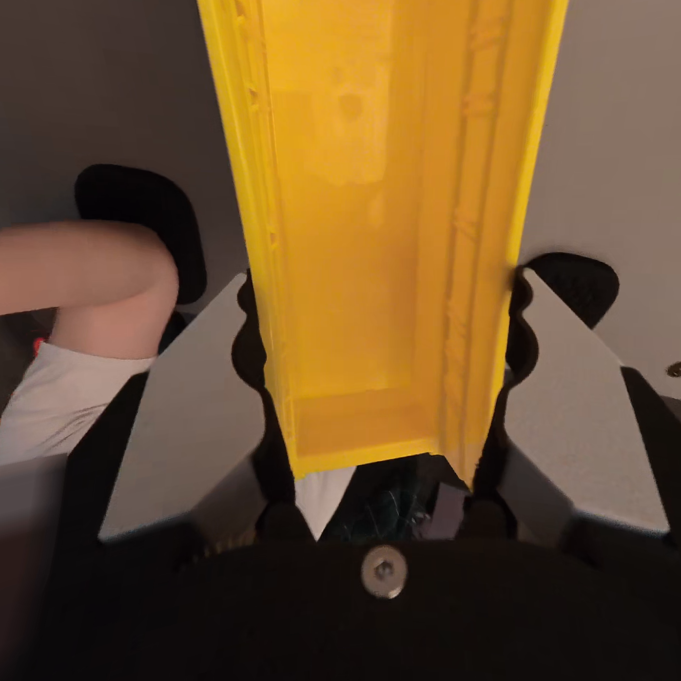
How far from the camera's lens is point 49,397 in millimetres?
472

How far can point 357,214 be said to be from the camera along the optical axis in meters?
0.207

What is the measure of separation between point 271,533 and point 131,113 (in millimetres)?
456

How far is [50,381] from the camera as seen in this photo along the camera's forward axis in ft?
1.552

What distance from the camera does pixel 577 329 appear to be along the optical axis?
9.2 centimetres

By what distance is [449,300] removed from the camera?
0.623 ft

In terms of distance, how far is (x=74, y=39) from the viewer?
0.351m

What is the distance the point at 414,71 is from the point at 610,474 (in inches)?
7.38

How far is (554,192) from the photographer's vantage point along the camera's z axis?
1.220 ft

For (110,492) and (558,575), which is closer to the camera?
(558,575)

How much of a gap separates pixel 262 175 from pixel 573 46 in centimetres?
32.8

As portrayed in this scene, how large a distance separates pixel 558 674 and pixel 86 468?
0.246 feet

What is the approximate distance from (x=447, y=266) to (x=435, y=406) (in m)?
0.087

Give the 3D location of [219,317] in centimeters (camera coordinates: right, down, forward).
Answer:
(-3.1, -0.7, 10.9)

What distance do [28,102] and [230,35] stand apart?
16.95 inches

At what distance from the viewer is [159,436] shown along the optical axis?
80 millimetres

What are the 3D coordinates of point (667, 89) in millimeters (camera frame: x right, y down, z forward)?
(289, -222, 288)

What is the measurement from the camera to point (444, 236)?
0.184 m

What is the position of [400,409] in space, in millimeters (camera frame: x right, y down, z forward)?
(40, 41, 252)
